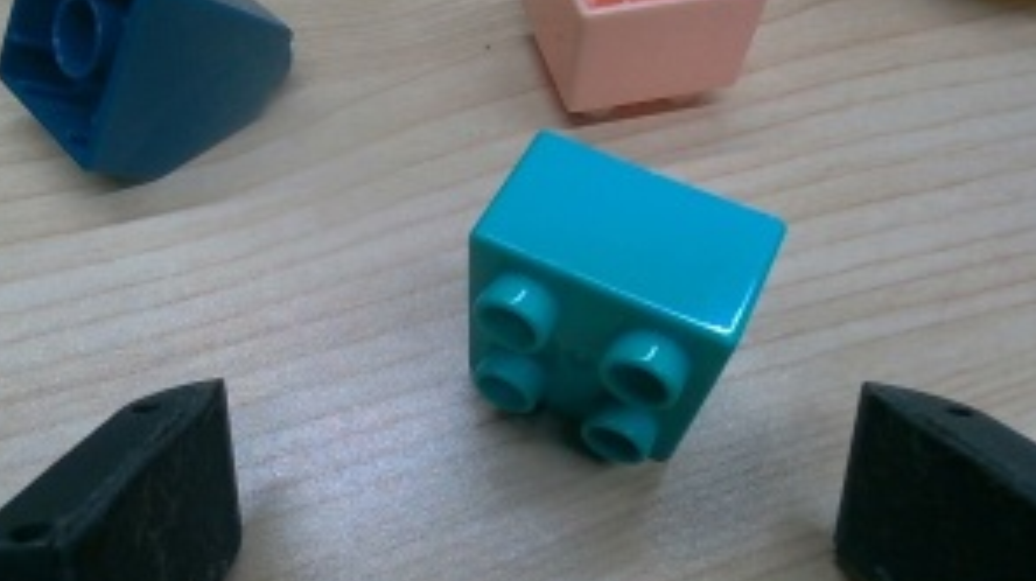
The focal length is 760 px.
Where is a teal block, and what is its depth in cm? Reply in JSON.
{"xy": [621, 264], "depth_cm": 8.4}
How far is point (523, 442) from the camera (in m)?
0.109
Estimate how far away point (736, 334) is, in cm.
8.1
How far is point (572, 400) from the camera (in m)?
0.102
